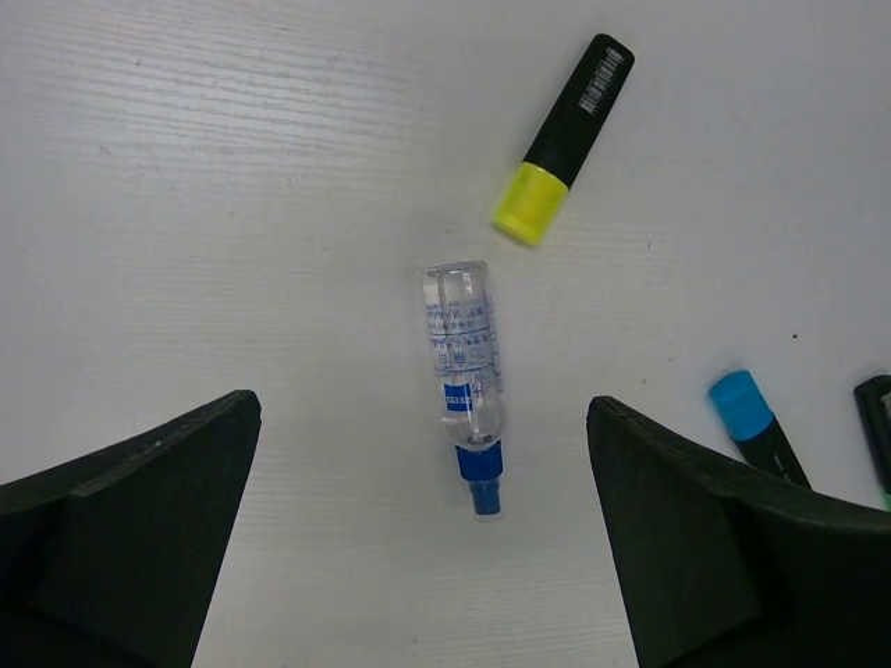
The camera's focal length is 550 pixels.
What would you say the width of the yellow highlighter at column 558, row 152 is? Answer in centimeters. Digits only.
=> 2.5
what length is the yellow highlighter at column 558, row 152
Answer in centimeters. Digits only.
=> 10.5
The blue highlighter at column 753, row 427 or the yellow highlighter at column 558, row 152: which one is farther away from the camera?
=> blue highlighter
